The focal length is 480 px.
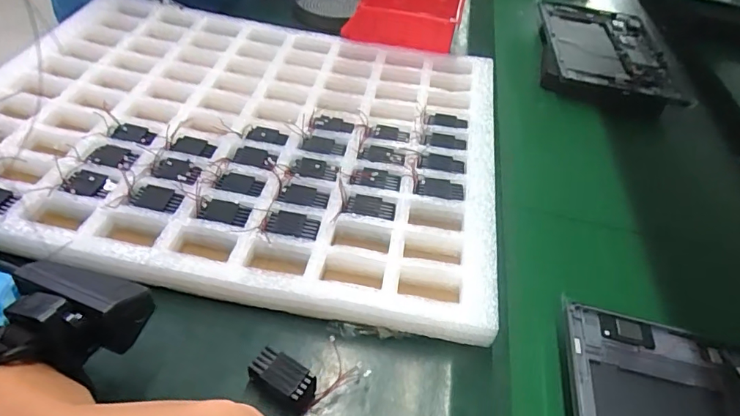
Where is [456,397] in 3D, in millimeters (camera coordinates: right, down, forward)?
(54, 118, 296)

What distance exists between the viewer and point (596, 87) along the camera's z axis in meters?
0.622

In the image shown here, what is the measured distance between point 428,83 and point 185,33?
0.961ft

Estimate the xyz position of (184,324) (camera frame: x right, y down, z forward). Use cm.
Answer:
(-12.6, 7.9, 32.2)

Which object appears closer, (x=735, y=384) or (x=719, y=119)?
(x=735, y=384)

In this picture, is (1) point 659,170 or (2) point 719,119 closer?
(2) point 719,119

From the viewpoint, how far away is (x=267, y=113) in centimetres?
45.7

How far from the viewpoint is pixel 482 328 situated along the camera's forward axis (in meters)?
0.301

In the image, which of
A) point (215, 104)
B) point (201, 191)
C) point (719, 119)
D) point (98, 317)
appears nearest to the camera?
point (98, 317)

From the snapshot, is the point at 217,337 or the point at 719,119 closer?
the point at 217,337

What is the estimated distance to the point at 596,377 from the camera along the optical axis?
0.999 feet

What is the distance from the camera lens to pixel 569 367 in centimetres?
30.8

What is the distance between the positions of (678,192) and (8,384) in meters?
0.824

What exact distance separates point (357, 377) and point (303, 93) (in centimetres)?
30.2

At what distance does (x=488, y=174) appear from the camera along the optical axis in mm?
405

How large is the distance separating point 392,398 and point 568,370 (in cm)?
11.5

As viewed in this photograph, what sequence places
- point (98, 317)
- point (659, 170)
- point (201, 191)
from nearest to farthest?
point (98, 317)
point (201, 191)
point (659, 170)

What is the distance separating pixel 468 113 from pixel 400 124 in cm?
7.7

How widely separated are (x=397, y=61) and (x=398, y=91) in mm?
65

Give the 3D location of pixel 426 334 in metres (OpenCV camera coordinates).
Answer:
(0.037, 0.083, 0.312)

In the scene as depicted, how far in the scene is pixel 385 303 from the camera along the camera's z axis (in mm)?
309

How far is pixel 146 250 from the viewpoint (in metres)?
0.327

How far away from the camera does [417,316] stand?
0.305 m
